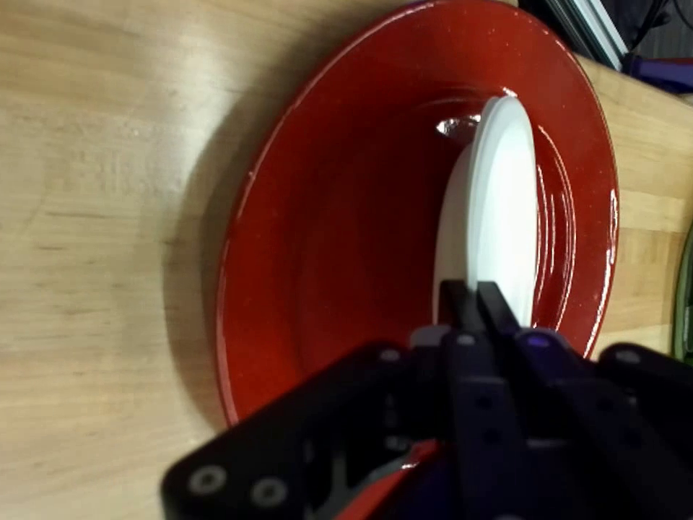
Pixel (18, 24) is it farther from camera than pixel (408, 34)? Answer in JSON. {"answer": false}
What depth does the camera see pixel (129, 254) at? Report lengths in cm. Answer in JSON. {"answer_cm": 18.4}
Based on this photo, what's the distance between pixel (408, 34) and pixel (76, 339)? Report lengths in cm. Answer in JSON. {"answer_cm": 16.2}
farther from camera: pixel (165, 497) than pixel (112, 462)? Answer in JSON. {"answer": false}
